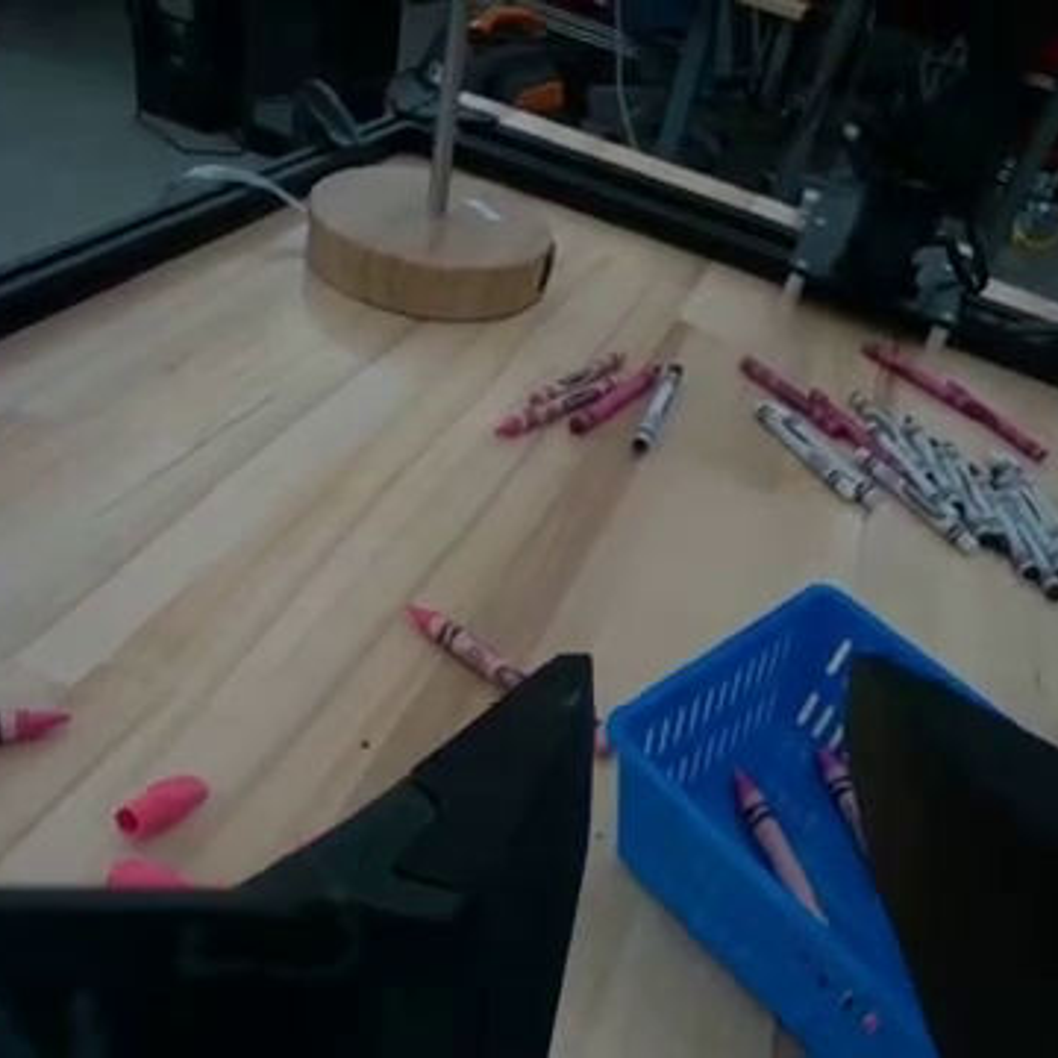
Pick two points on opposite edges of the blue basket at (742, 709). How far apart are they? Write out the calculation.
Actual size ≈ 12.8 cm
Opposite edges: (755, 995), (814, 585)
Size in pixels = sqrt((814 - 755)^2 + (995 - 585)^2) = 414 px
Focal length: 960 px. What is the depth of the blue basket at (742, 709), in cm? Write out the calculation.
Depth = focal length * actual size / size in pixels = 960 * 12.8 / 414 = 29.7 cm
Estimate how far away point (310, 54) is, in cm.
253.0
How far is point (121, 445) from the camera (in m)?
0.380
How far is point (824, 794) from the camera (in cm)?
32.8
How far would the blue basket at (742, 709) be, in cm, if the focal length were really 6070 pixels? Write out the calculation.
Depth = focal length * actual size / size in pixels = 6070 * 12.8 / 414 = 187.7 cm
